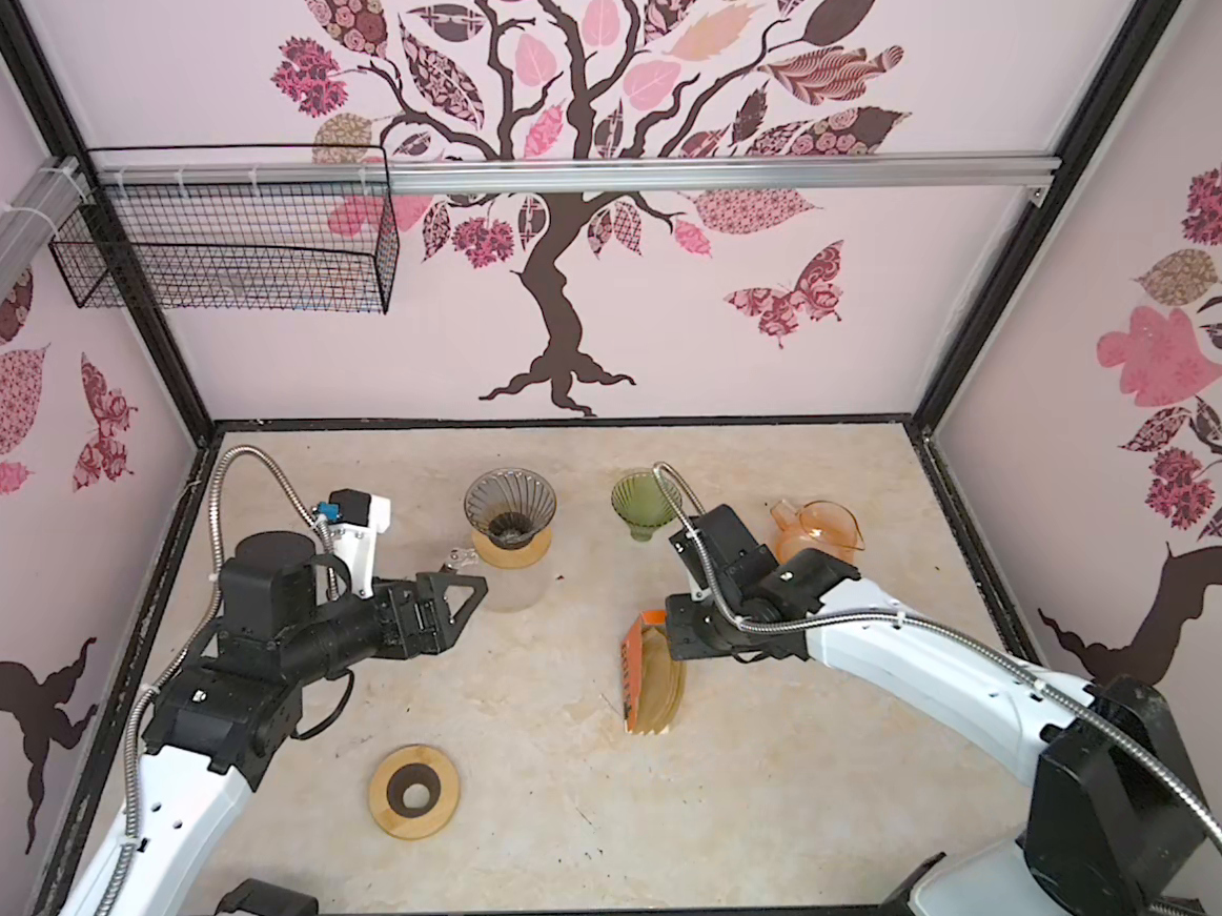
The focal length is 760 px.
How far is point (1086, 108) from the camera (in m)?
0.89
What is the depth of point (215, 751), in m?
0.49
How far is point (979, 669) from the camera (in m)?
0.50
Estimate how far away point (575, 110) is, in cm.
90.1
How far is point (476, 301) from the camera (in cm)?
110.3
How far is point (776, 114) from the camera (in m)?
0.92
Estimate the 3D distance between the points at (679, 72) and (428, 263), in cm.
39.8
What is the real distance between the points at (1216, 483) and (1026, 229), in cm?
41.0
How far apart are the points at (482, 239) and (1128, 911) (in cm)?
93.2
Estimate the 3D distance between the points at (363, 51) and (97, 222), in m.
0.40
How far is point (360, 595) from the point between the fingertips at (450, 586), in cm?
10.8
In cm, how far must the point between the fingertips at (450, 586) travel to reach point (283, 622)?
20.3
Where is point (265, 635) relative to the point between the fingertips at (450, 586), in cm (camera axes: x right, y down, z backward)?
-11.0, 1.2, 18.9
